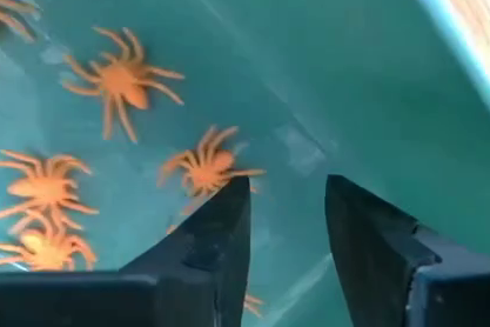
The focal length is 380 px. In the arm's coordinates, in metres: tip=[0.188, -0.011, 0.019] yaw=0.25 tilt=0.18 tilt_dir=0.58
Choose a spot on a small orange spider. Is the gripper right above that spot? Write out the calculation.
Small orange spider: pixel (47, 249)
Spot straight below the gripper: (272, 152)
Gap right in the image ≈ -0.078 m
Gap up in the image ≈ -0.027 m
Image right, in the arm's axes = (cos(yaw), sin(yaw)) = (cos(0.25), sin(0.25)) = (0.969, 0.247)
Image up, in the arm's axes = (-sin(yaw), cos(yaw)) = (-0.247, 0.969)
Move = gap right · image right + gap up · image up = -0.078 · (0.969, 0.247) + (-0.027) · (-0.247, 0.969) = (-0.069, -0.045) m
Target = tip + move = (0.188, -0.011) + (-0.069, -0.045) = (0.119, -0.056) m
Distance to move = √((-0.069)² + (-0.045)²) = 0.082 m
Lined up (within 0.02 m)? 0.082 ≥ 0.02, so no
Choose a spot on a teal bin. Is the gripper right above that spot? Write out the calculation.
Teal bin: pixel (363, 94)
Spot straight below the gripper: (272, 152)
Gap right in the image ≈ 0.016 m
Gap up in the image ≈ 0.029 m
Image right, in the arm's axes = (cos(yaw), sin(yaw)) = (cos(0.25), sin(0.25)) = (0.969, 0.247)
Image up, in the arm's axes = (-sin(yaw), cos(yaw)) = (-0.247, 0.969)
Move = gap right · image right + gap up · image up = 0.016 · (0.969, 0.247) + 0.029 · (-0.247, 0.969) = (0.008, 0.032) m
Target = tip + move = (0.188, -0.011) + (0.008, 0.032) = (0.196, 0.021) m
Distance to move = √(0.008² + 0.032²) = 0.033 m
Lined up (within 0.02 m)? 0.033 ≥ 0.02, so no
